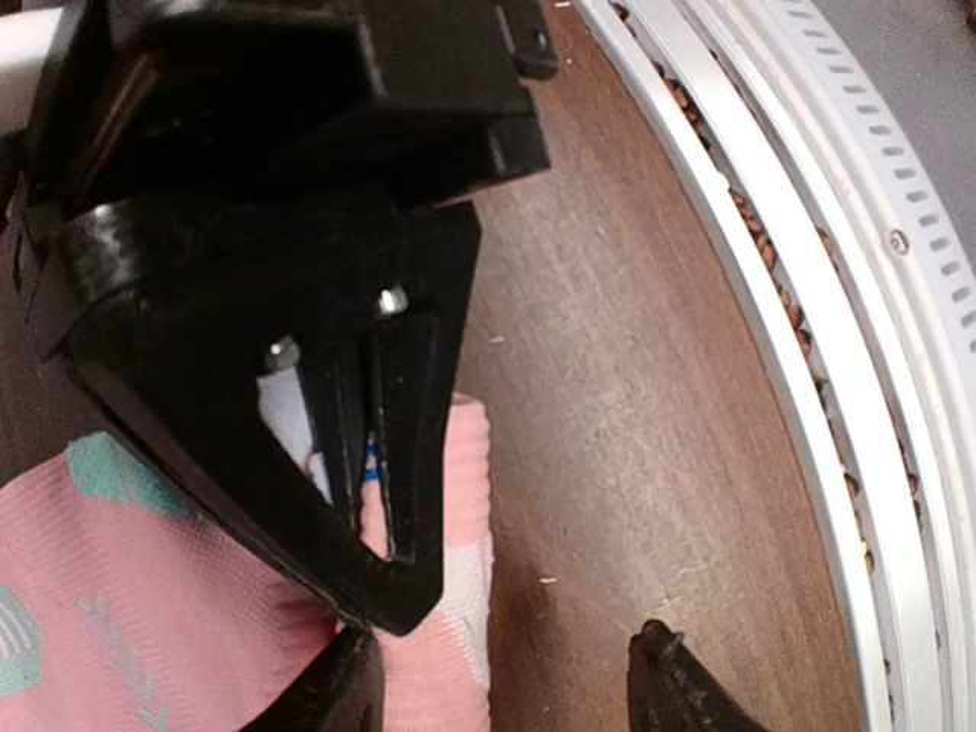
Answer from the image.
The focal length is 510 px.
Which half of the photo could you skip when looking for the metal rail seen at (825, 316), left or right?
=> left
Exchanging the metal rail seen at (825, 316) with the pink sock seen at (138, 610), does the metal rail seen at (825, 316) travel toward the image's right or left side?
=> left
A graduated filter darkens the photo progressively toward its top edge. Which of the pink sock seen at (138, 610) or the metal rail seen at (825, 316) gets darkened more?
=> the metal rail
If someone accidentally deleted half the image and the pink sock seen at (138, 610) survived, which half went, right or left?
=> right
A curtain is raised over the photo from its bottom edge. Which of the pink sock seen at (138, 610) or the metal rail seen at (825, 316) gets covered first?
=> the pink sock
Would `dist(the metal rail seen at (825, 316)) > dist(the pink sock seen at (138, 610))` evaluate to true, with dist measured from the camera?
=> yes
